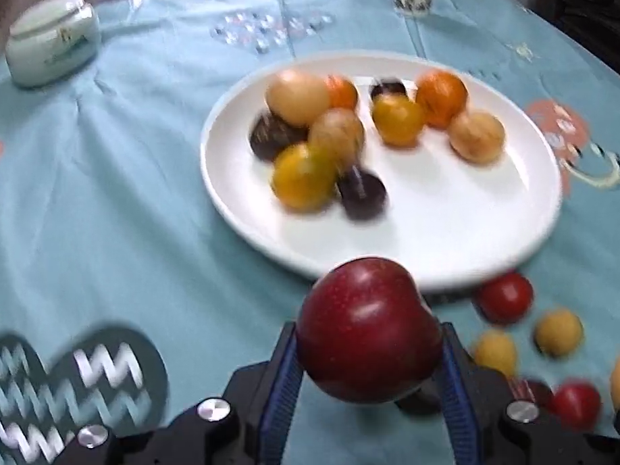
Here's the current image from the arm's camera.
If a pointer moved straight across the picture from right to left, would it pass the dark red apple before the white-green lidded jar?
yes
To make the white-green lidded jar bump the dark red apple by a sideways shove, should the shove go rightward or leftward, as the camera sees it?
rightward
With the gripper at the image centre, which of its sides is more likely to bump the white plate at pixel column 435, row 230, left or right?
right
Relative to the dark red apple, does the white-green lidded jar belong to the foreground or the background of the shot?
the background
